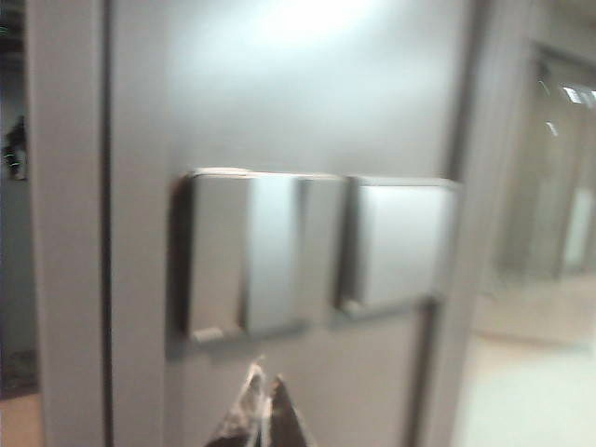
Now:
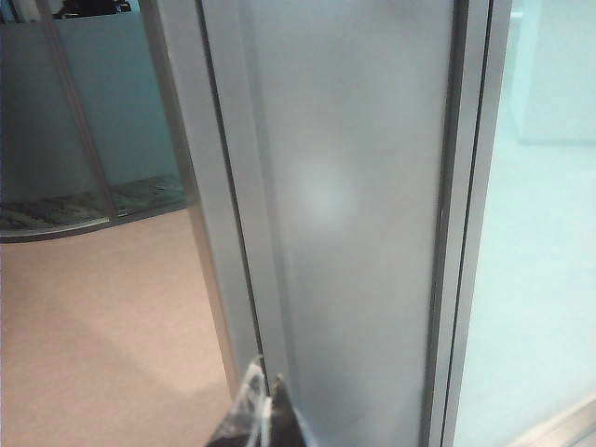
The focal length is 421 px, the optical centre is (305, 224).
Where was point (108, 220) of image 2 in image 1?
out of view
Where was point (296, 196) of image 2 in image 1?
out of view
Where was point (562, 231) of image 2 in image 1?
out of view
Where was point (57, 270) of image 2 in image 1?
out of view
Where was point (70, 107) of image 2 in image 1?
out of view
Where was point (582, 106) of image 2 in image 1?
out of view
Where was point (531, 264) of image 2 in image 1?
out of view
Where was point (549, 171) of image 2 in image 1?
out of view
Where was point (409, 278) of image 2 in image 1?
out of view
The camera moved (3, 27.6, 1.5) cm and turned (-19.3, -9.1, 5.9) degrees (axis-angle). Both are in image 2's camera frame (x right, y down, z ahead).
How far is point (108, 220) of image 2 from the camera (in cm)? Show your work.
In image 1: out of view, so can't triangulate
Depth by eye ≈ 262.1 cm
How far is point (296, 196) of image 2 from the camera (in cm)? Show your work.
In image 1: out of view, so can't triangulate
Depth by eye ≈ 38.0 cm
